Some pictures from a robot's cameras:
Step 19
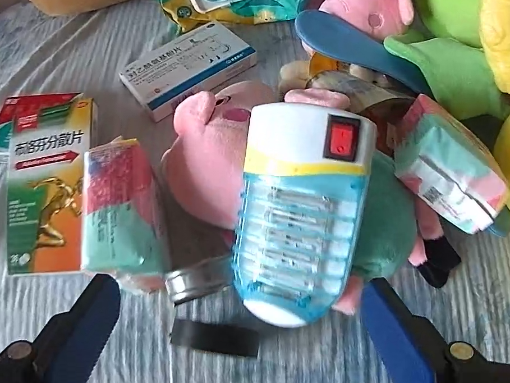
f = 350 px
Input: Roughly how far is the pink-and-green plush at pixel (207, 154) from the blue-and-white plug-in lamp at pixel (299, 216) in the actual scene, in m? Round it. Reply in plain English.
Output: Around 0.07 meters.
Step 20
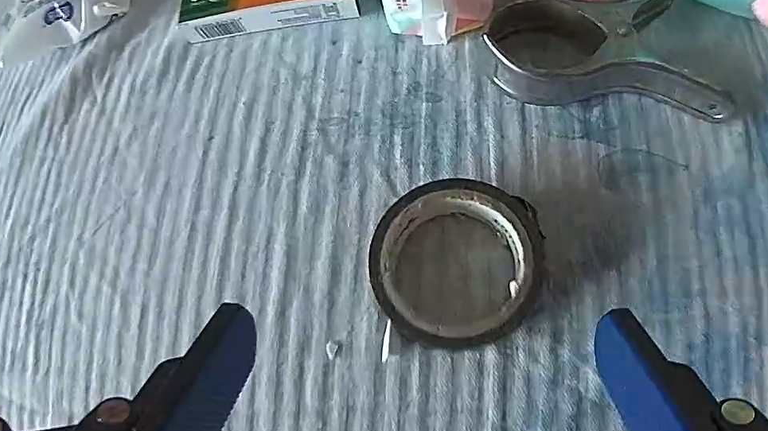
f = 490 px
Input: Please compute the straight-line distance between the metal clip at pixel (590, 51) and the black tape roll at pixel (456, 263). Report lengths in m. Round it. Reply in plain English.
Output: approx 0.10 meters
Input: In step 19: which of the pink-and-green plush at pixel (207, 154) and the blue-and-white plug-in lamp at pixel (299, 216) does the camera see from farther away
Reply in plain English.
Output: The pink-and-green plush, it's more distant.
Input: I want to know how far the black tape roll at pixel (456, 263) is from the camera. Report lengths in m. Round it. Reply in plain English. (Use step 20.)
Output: Roughly 0.17 meters from the viewpoint.
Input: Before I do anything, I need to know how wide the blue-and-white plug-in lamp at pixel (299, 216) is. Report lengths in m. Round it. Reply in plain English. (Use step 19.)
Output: Around 0.06 meters across.
